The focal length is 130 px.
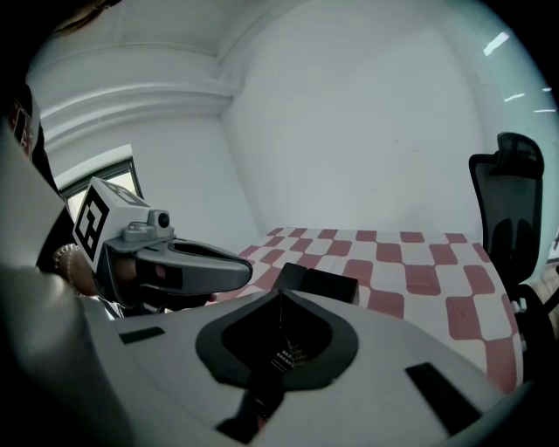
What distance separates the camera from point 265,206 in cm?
147.4

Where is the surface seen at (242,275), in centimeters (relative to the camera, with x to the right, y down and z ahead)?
(-3.4, 4.6, 10.9)

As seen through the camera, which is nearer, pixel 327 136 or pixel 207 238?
pixel 327 136

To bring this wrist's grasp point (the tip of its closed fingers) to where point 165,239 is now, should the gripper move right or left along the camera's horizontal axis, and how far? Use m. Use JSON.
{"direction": "left", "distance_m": 0.128}

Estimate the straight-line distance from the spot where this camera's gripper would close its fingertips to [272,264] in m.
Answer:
0.304

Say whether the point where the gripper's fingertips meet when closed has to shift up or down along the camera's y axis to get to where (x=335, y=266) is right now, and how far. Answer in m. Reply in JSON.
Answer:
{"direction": "down", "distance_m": 0.057}

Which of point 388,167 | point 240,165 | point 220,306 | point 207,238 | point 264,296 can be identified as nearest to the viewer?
point 220,306

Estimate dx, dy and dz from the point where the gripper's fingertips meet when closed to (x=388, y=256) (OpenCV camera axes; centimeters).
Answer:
(27.4, 2.9, 16.5)

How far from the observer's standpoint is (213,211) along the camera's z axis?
1.308m

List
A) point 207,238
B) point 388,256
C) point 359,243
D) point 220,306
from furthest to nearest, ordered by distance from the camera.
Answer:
1. point 207,238
2. point 359,243
3. point 388,256
4. point 220,306

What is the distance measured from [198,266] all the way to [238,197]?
5.114 feet

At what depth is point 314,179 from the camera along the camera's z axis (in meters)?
1.010

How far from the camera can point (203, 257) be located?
0.355ft

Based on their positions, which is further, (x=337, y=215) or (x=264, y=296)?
(x=337, y=215)

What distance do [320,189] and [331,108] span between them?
602mm

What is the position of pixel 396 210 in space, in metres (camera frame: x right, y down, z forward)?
(0.789, -0.086, 0.736)

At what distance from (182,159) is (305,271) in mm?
1480

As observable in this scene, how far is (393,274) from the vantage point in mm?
220

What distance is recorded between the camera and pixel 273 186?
1.281m

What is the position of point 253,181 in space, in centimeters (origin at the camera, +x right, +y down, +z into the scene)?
(-30.3, -47.0, 141.3)

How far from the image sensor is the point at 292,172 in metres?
1.095

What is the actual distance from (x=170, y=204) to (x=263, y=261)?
1.119m

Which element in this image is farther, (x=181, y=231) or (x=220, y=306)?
(x=181, y=231)

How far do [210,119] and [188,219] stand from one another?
47.19 inches

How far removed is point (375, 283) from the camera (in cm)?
22.3

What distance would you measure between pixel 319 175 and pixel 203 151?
47.94 inches

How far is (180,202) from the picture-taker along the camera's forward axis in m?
1.049
